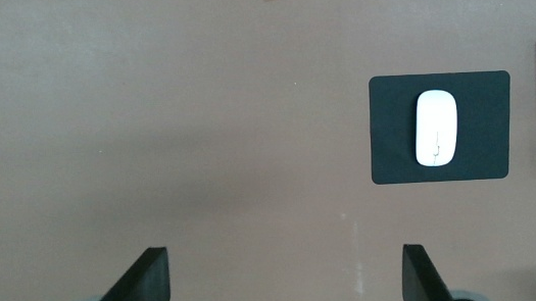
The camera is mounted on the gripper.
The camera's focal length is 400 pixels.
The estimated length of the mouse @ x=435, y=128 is 4.4 inches.
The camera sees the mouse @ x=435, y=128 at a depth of 22.4 inches.
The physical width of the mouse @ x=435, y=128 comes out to 2.4 inches.
